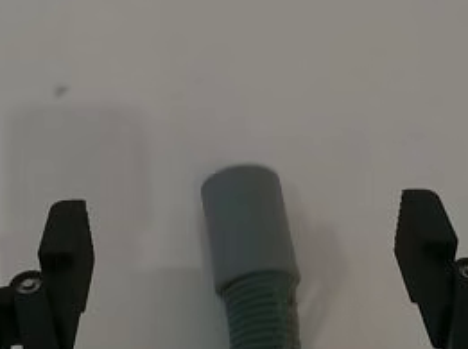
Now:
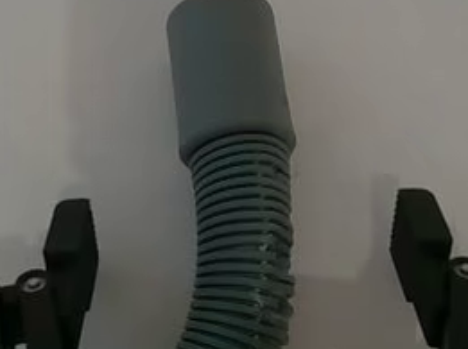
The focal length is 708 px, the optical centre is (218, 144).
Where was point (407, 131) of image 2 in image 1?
[377, 272]
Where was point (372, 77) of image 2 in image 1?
[349, 229]
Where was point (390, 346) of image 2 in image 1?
out of view
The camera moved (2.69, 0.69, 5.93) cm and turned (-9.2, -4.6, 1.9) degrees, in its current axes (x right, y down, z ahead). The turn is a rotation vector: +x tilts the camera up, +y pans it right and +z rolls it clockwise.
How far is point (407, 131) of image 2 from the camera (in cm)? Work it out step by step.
In image 1: (377, 272)
Lens distortion: small
With the camera's turn undone = (377, 272) rotated by (9.2, 4.6, -1.9) degrees = (437, 152)
Parallax in x = 437 - 407 = 30 px
Pixels from centre = 437 - 218 = 219 px
Depth = (focal length * move right - pixels from centre * move ahead) / parallax = (708 * 2.69 - 219 * 5.93) / 30 = (1904.52 - 1298.67) / 30 = 605.85 / 30 = 20.2 cm
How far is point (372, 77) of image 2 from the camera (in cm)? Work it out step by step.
In image 1: (349, 229)
Lens distortion: small
With the camera's turn undone = (349, 229) rotated by (9.2, 4.6, -1.9) degrees = (409, 110)
Parallax in x = 409 - 372 = 37 px
Pixels from centre = 409 - 218 = 191 px
Depth = (focal length * move right - pixels from centre * move ahead) / parallax = (708 * 2.69 - 191 * 5.93) / 37 = (1904.52 - 1132.63) / 37 = 771.89 / 37 = 20.9 cm
